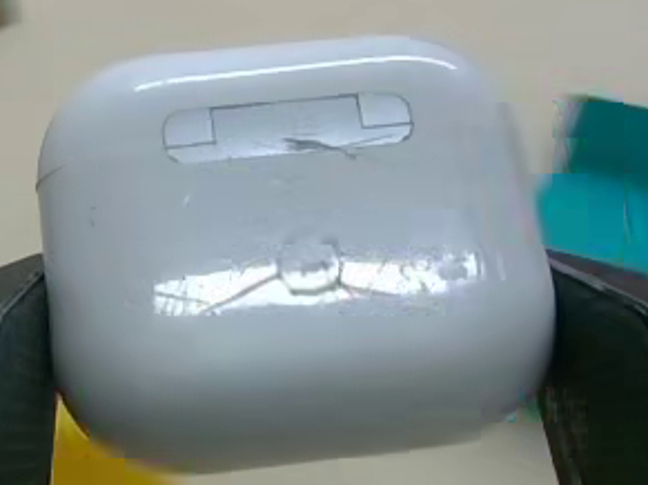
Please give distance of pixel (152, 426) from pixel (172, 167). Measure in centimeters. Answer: 2.7 cm
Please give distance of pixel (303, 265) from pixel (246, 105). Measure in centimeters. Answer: 1.9 cm
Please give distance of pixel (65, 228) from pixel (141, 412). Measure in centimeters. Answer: 2.1 cm
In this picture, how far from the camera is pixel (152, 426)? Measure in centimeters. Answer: 8.5 cm
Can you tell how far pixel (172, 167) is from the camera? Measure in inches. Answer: 3.6 in
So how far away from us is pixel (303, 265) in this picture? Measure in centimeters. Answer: 8.9 cm
